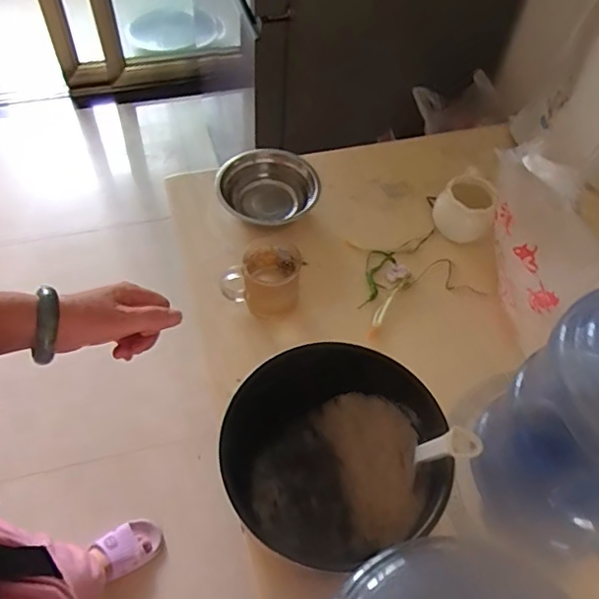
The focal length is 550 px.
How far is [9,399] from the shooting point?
4.501 ft

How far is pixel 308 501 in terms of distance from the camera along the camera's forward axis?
2.142 feet

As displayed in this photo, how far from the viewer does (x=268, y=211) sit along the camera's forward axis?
0.971 meters

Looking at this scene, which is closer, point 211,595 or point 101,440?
point 211,595

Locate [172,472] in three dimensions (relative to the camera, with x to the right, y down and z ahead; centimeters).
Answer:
(-33.6, 45.9, 146.5)

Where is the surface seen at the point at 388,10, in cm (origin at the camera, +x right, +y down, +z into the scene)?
(23.1, -74.8, 142.7)

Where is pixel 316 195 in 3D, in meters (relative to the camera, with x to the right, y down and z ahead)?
(0.028, -0.168, 0.891)

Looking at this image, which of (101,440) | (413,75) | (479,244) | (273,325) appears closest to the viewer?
(273,325)

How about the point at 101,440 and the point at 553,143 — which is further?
the point at 101,440

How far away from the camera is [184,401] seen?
58.96 inches

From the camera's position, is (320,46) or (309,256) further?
(320,46)

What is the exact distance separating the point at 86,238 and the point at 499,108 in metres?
1.571

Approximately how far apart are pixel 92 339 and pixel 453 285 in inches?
22.16

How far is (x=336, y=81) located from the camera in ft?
5.063

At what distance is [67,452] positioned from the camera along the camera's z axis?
1442mm

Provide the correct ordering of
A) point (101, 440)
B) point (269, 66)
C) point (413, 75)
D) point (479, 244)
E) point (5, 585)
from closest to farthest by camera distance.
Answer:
point (5, 585) → point (479, 244) → point (269, 66) → point (101, 440) → point (413, 75)

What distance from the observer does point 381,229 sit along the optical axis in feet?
3.029

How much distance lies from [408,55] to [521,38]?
38.8 centimetres

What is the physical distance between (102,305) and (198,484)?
3.506 feet

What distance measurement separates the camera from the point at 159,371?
1466 millimetres

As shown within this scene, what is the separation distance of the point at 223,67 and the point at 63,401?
1845 millimetres

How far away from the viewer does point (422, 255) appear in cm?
90.9

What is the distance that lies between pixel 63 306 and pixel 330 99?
1.281 metres
